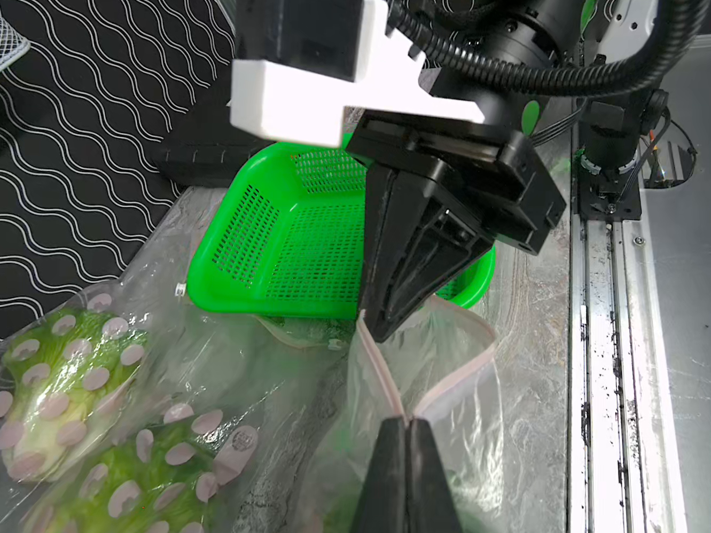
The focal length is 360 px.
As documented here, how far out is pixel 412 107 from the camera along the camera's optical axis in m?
0.136

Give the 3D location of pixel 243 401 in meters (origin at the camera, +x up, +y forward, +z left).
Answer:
(-0.152, 0.479, 0.131)

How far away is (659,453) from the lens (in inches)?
11.59

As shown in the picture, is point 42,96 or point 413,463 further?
point 42,96

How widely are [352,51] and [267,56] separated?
1.09 inches

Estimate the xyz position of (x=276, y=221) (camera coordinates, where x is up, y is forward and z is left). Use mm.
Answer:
(70, 603, 122)

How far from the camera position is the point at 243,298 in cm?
53.5

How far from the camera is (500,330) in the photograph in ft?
1.313

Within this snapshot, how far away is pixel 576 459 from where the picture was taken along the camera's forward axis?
12.59 inches

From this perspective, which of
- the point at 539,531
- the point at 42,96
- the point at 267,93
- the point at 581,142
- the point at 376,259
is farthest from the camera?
the point at 42,96

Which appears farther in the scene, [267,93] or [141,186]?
[141,186]

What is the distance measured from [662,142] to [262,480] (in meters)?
0.642

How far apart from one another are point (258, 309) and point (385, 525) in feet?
1.308

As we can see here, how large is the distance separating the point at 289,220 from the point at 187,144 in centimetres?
25.8

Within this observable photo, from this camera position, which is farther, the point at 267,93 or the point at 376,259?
the point at 376,259

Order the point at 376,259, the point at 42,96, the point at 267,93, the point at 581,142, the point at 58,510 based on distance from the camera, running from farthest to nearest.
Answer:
the point at 42,96 → the point at 581,142 → the point at 58,510 → the point at 376,259 → the point at 267,93

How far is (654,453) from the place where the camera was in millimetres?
296

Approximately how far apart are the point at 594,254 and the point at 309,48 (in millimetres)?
423

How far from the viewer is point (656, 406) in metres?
0.310

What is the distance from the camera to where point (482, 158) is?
0.461 ft

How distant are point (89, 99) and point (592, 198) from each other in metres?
0.804

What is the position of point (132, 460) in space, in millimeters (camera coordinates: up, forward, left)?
(-162, 374, 196)

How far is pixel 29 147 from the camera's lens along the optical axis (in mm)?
604
